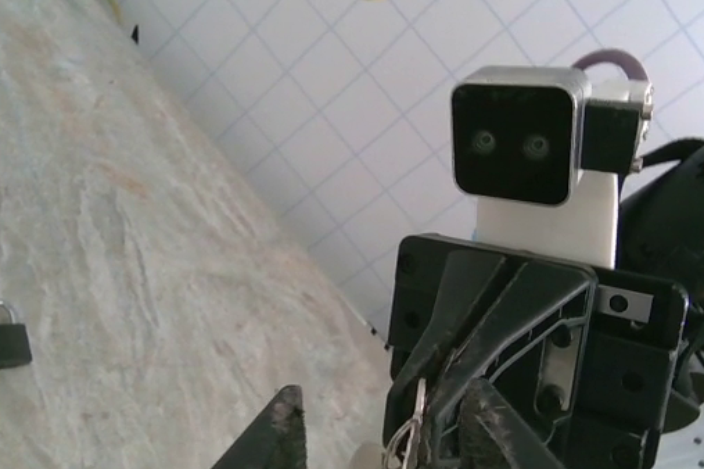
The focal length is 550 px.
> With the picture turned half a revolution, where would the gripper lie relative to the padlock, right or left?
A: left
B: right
A
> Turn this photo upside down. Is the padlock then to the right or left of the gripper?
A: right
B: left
A
